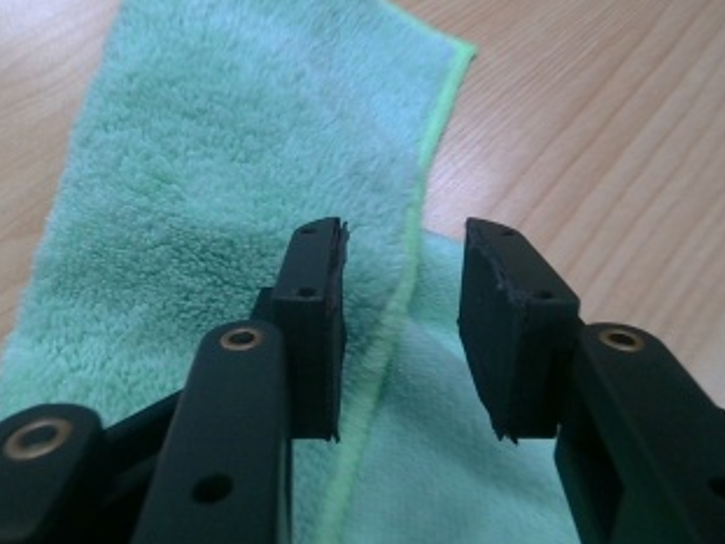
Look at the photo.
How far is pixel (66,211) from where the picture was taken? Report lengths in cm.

15.3 cm

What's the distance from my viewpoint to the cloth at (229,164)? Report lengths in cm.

16.4 cm

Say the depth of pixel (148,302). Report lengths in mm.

138 mm

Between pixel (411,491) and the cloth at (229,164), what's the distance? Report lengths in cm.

11.2 cm

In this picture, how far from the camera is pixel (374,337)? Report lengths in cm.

14.7 cm

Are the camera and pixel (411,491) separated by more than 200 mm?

No

